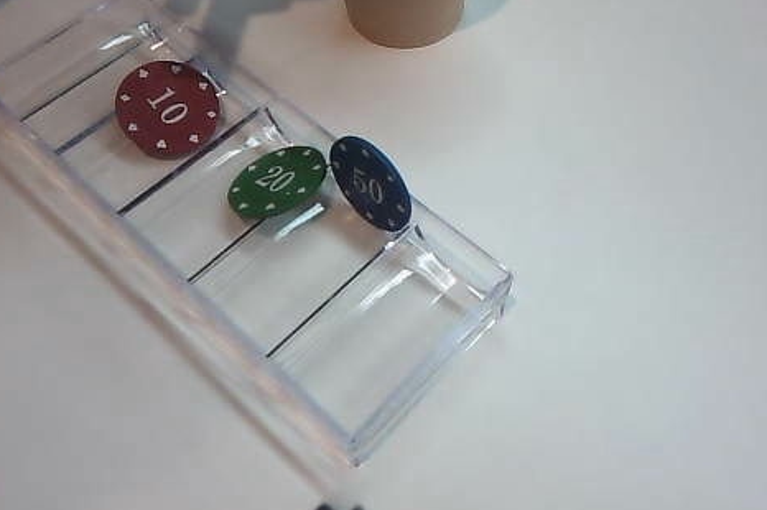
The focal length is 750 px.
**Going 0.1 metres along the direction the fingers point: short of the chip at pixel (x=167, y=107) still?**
Yes.

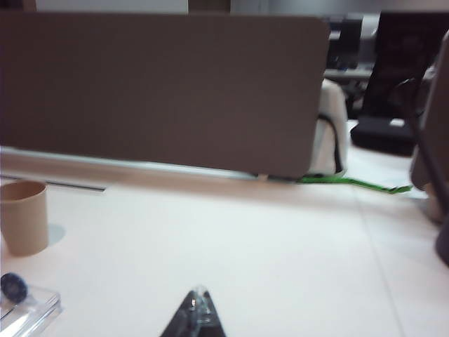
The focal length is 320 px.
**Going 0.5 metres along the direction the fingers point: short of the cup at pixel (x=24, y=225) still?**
No.

